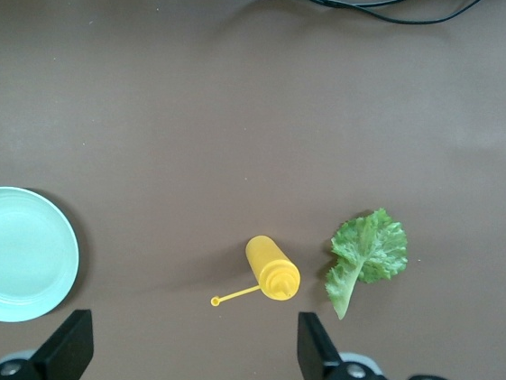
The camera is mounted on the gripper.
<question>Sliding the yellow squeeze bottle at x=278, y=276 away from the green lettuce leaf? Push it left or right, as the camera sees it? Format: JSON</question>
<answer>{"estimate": "left"}</answer>
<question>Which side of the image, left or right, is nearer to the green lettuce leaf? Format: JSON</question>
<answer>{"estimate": "right"}</answer>
